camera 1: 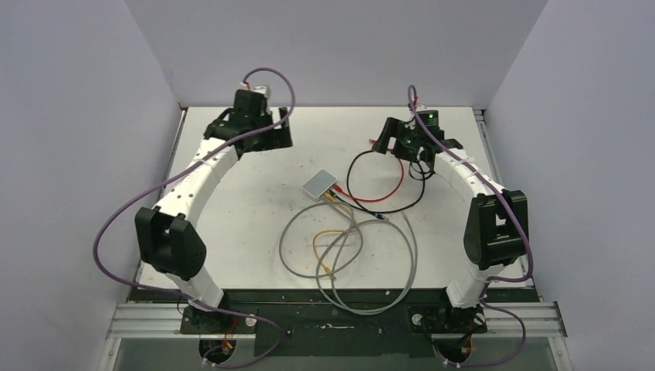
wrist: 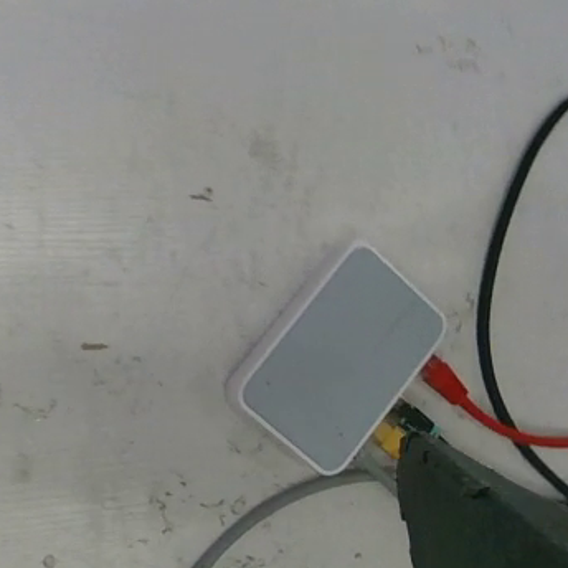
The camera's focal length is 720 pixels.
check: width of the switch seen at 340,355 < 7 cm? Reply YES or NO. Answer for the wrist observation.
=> NO
